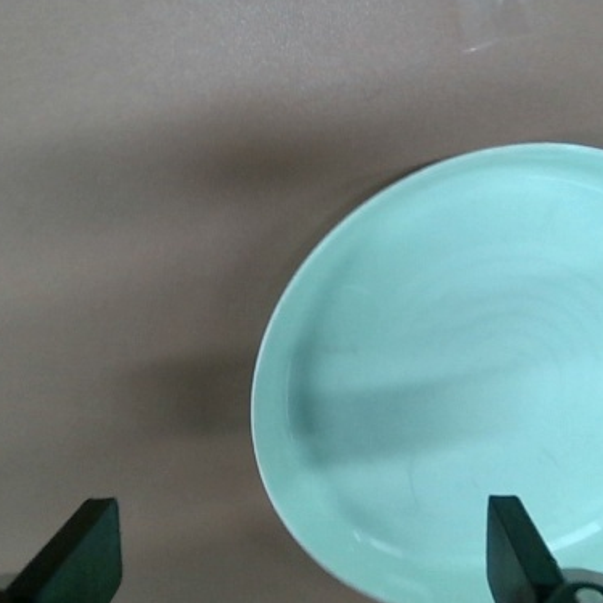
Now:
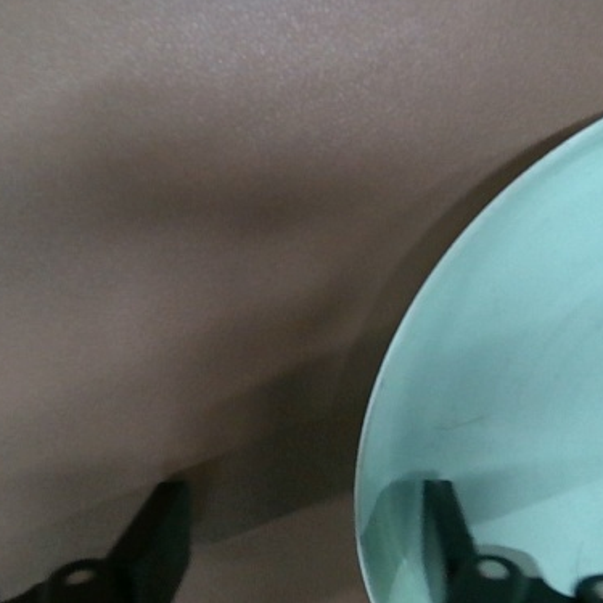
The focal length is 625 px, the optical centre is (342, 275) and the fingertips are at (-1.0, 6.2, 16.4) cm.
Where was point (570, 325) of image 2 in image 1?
[425, 293]
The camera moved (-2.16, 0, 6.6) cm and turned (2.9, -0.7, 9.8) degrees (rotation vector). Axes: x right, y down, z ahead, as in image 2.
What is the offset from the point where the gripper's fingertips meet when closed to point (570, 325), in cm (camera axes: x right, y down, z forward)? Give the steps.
Same point in image 1: (425, 293)
Lens distortion: small
Without the rotation = (425, 293) rotated by (-2.9, 0.7, -9.8) degrees = (438, 310)
Disparity in x = 438 − 570 = -132 px
Pixels from centre = 438 − 342 = 96 px
Depth = (focal length × move right − pixels from centre × move ahead) ÷ disparity = (625 × (-2.16) − 96 × 6.6) ÷ (-132) = (-1350 − 633.6) ÷ (-132) = -1983.6 ÷ (-132) = 15.0 cm
Right of the camera = (x − centre x) × depth ÷ focal length = (570 − 342) × 15.0 ÷ 625 = 5.5 cm
Down from the camera = (y − centre y) × depth ÷ focal length = (325 − 275) × 15.0 ÷ 625 = 1.2 cm
From the fingertips = (right, down, depth) − fingertips = (5.5, 1.2, 15.0) − (-1.0, 6.2, 16.4) = (6.5, -5.0, -1.4) cm
Between the fingers? no
